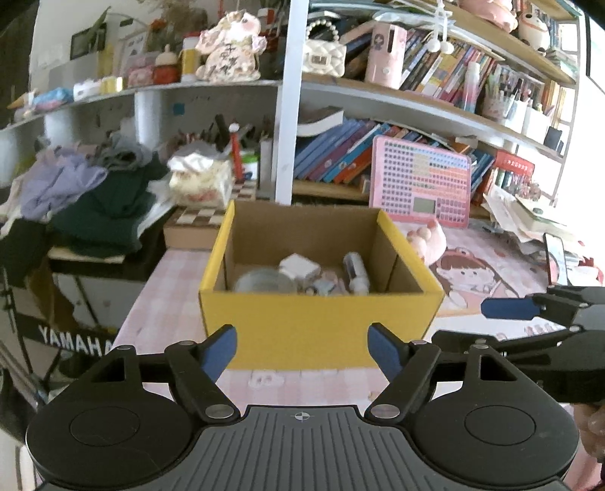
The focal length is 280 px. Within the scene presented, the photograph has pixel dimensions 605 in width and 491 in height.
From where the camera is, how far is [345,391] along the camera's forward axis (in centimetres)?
29.3

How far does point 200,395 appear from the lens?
6.5cm

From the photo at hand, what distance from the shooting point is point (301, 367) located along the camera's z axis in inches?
12.10

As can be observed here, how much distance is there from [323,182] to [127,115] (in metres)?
0.764

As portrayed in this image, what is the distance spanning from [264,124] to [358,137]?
308 millimetres

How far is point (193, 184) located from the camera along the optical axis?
497mm

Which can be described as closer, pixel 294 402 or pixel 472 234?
pixel 294 402

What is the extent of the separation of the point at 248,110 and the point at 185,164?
444mm

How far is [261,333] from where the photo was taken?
0.878ft

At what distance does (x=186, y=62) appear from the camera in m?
0.532

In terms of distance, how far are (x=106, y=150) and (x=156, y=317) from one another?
1.462ft

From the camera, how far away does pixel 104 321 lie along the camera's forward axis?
102.6 centimetres

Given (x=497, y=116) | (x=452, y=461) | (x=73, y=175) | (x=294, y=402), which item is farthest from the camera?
(x=497, y=116)

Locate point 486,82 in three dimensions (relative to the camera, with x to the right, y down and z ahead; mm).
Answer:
(547, -532, 584)

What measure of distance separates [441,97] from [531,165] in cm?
48.2

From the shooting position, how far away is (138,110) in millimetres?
596

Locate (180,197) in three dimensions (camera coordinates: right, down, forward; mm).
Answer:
(-240, -123, 507)

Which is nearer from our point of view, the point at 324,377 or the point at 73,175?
the point at 324,377

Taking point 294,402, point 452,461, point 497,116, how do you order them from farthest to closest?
point 497,116, point 294,402, point 452,461

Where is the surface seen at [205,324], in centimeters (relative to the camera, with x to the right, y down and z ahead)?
(-9.4, 6.2, 25.5)

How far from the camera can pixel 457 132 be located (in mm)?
829

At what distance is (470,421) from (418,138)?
2.643ft

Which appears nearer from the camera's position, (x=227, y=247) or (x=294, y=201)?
(x=227, y=247)
